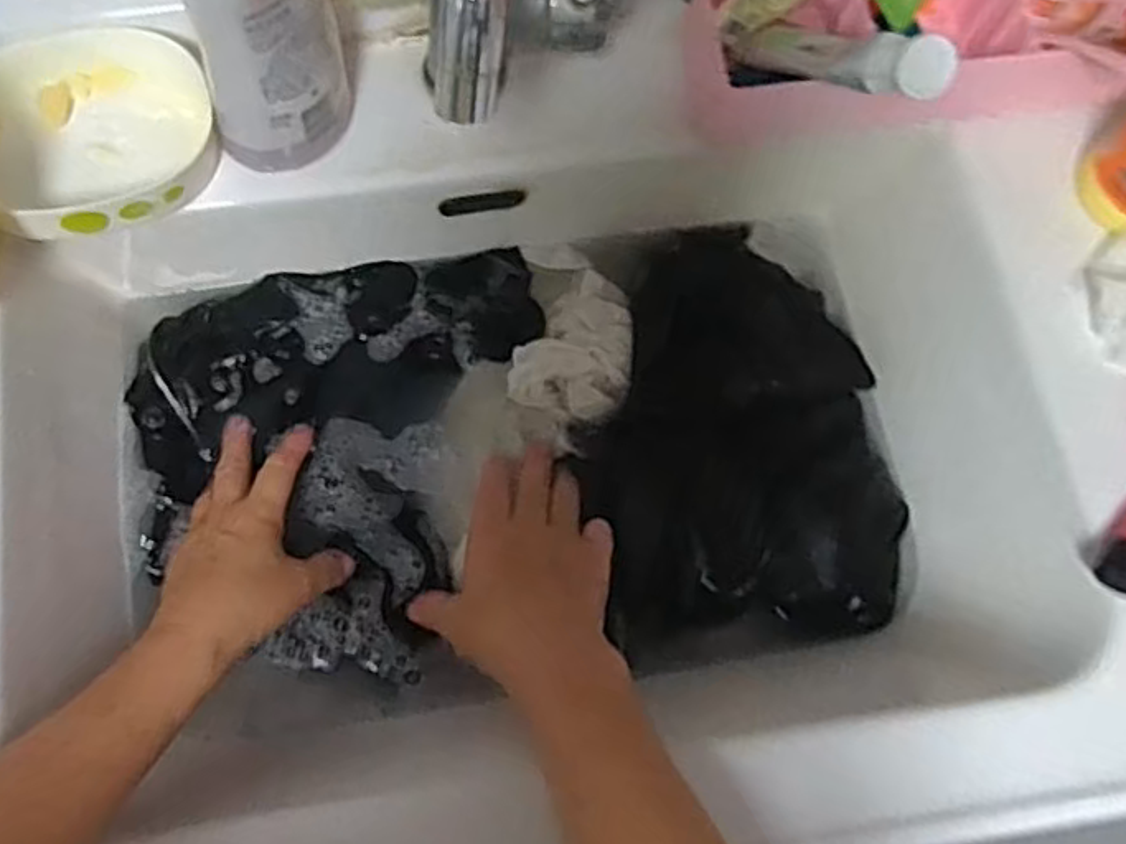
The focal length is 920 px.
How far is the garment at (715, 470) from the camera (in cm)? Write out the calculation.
Edges: (721, 227), (721, 630)
Actual span ≈ 24.2 cm
Apparent span = 630 - 227 = 403 px
Distance from the camera = focal length * actual span / apparent span = 920 * 24.2 / 403 = 55.2 cm
